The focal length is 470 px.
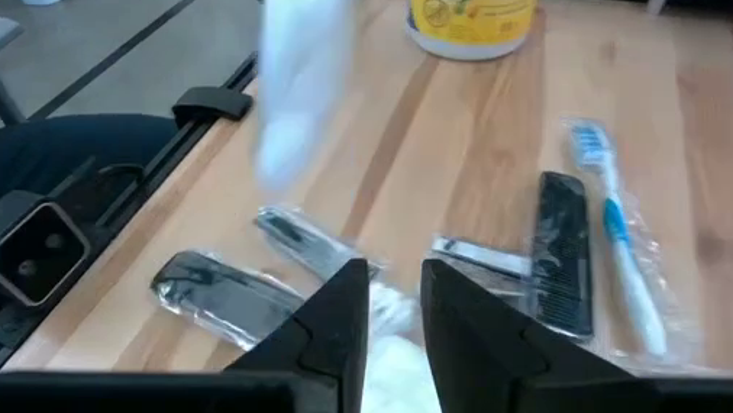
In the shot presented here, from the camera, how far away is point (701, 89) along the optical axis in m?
0.353

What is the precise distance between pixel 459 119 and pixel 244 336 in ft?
0.694

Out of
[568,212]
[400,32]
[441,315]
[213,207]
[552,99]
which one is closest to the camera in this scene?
[441,315]

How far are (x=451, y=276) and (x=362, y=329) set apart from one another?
22 mm

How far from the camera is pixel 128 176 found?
12.06 inches

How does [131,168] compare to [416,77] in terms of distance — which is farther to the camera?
[416,77]

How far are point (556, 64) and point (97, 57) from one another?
208.1 cm

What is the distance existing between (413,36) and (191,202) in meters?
0.232

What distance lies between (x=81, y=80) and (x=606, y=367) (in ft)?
7.109

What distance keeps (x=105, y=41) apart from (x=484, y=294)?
7.834 feet

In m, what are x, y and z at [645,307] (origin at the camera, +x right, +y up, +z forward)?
(0.131, -0.048, 0.226)

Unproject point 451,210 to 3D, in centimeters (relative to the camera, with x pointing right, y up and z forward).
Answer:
(5.1, -0.3, 28.6)

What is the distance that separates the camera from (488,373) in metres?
0.069

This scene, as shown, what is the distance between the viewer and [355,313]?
78mm

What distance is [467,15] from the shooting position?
0.364 metres

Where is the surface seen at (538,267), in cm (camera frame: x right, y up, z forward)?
(8.5, -3.0, 23.8)

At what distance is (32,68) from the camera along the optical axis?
1892 millimetres

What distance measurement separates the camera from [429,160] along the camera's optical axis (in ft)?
1.036

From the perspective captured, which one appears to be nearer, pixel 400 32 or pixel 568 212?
pixel 568 212

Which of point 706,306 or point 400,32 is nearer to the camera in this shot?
point 706,306

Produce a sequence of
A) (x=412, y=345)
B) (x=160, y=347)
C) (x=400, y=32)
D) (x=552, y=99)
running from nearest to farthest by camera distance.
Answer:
(x=412, y=345) → (x=160, y=347) → (x=552, y=99) → (x=400, y=32)

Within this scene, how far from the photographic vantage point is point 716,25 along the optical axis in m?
0.410

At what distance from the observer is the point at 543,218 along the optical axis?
264 mm
